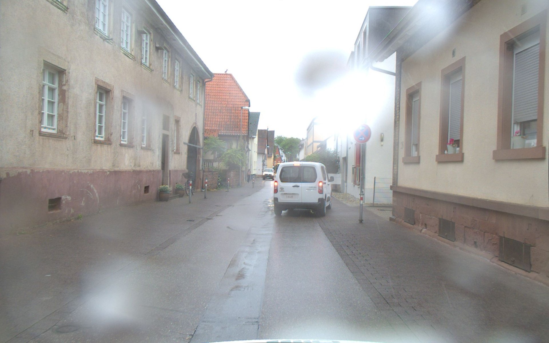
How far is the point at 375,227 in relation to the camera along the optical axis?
12.9 metres

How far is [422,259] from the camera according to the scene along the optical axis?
27.2 ft

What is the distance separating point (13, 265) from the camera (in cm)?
667

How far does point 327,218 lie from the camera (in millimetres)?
15045

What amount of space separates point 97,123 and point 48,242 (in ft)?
17.6

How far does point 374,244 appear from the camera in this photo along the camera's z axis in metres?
9.90

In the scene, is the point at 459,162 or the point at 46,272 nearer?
the point at 46,272

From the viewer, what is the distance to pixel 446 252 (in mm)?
8917

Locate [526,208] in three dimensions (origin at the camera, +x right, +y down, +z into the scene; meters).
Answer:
(3.73, 0.58, 6.96)

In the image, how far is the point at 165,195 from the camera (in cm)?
1892

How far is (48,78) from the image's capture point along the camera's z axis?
35.0ft

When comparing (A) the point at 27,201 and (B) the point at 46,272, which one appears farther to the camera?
(A) the point at 27,201

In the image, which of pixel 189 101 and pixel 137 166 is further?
pixel 189 101

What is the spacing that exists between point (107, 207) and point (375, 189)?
1359 cm

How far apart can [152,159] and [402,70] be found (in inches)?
395

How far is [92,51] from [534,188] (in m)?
11.1

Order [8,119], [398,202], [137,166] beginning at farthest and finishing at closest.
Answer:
[137,166] > [398,202] > [8,119]

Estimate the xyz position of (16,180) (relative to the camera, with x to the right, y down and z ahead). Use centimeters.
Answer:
(-516, 21, 907)

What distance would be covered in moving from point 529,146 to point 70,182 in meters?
9.98

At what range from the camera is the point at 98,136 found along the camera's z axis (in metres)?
13.6

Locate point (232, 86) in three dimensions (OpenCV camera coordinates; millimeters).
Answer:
(-4300, -7327, 43189)

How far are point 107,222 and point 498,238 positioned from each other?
8.91 meters

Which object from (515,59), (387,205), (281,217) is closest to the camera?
(515,59)
